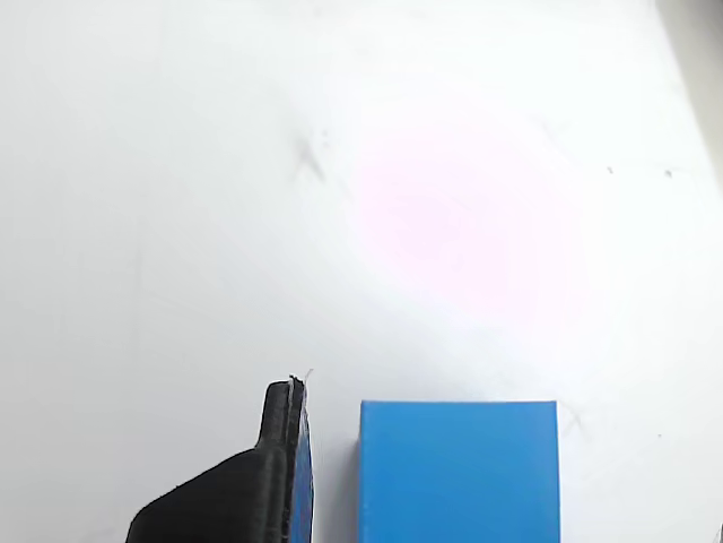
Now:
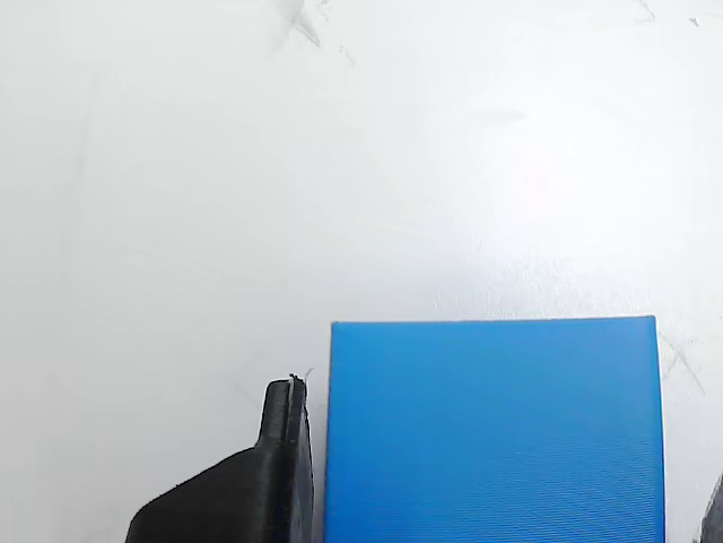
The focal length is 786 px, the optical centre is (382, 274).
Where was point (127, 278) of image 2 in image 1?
[181, 362]
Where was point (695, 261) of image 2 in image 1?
[587, 364]
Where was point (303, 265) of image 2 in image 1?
[311, 360]
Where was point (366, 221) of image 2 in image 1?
[355, 330]
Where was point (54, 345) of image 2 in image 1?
[125, 408]
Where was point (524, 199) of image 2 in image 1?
[467, 318]
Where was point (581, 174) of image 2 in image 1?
[508, 300]
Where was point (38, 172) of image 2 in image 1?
[103, 272]
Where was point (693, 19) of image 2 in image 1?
[606, 172]
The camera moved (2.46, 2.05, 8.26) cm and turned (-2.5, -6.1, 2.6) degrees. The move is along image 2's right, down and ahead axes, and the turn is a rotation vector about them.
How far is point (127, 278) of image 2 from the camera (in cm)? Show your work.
Same point in image 1: (181, 362)
Lens distortion: too large to triangulate
Depth by eye ≈ 19.2 cm
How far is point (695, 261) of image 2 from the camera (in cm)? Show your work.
Same point in image 1: (587, 364)
Lens distortion: too large to triangulate
Depth by eye ≈ 18.9 cm
